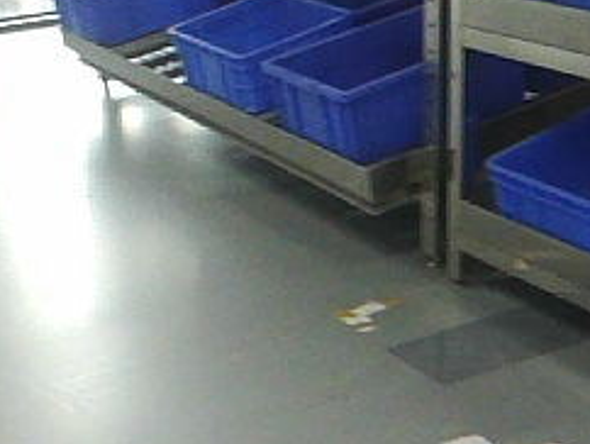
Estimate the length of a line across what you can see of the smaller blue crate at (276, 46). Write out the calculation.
Real size: about 40.4 cm
Endpoints: (189, 79), (350, 19)
Size in the image = sqrt((350 - 189)^2 + (79 - 19)^2) = 172 px
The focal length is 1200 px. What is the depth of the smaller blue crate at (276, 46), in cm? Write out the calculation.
Depth = focal length * real size / size in the image = 1200 * 40.4 / 172 = 281.9 cm
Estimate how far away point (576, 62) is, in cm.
187.3
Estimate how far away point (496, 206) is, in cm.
219.3
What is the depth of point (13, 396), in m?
2.049
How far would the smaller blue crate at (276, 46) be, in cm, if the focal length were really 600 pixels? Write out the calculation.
Depth = focal length * real size / size in the image = 600 * 40.4 / 172 = 140.9 cm
